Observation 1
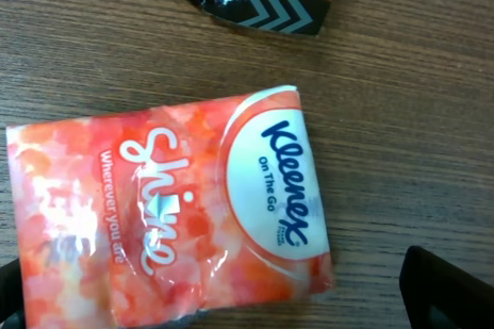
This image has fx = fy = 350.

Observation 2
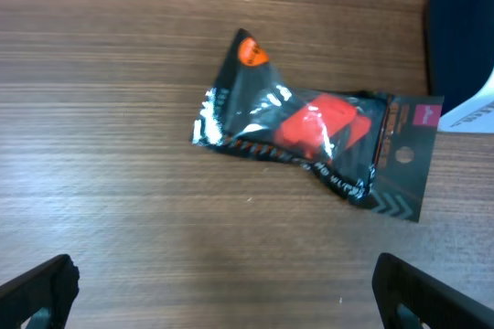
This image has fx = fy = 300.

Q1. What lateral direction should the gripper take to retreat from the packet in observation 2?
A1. Left.

